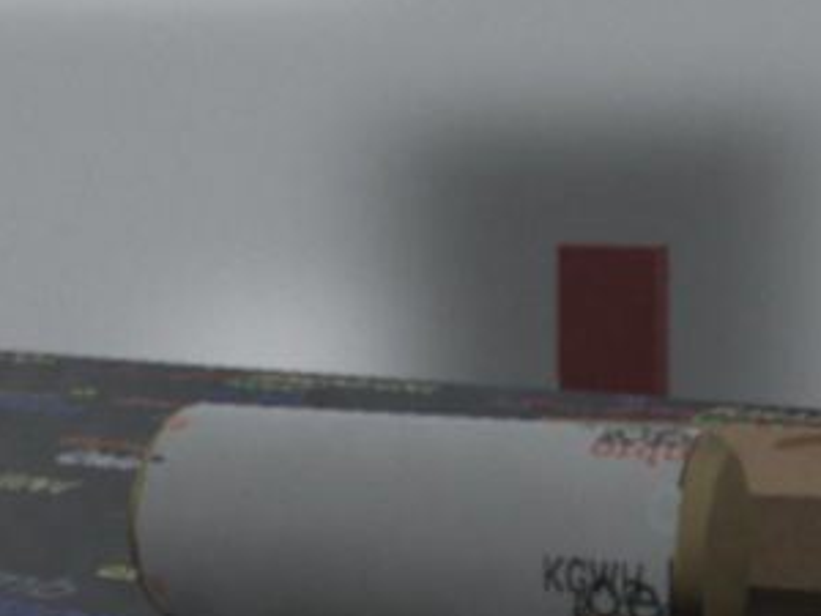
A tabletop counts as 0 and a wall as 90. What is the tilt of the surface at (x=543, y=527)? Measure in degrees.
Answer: 68 degrees.
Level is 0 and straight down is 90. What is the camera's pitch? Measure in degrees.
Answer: 6 degrees.
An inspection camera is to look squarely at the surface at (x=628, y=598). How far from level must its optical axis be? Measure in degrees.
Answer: 6 degrees.
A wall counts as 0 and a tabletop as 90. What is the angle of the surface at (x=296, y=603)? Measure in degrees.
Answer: 28 degrees.
